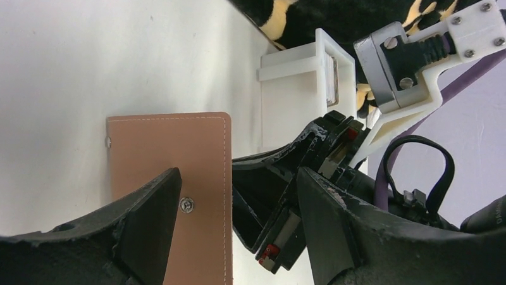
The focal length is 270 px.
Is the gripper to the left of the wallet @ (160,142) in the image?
No

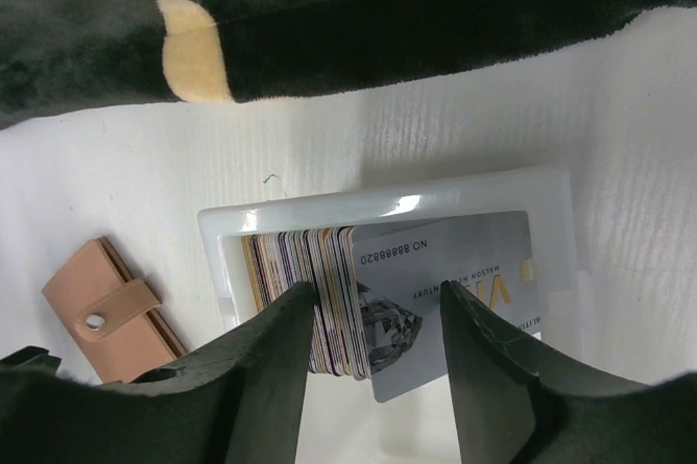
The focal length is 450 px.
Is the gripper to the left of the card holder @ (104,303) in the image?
No

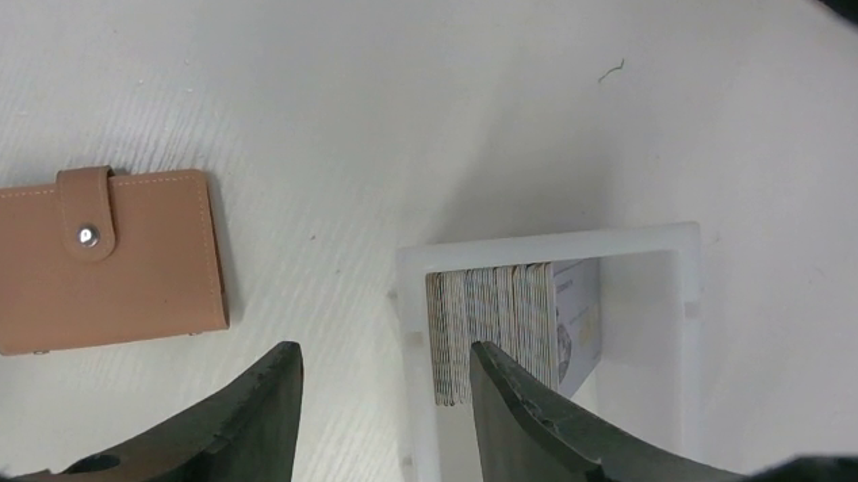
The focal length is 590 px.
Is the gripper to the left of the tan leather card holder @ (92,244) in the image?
No

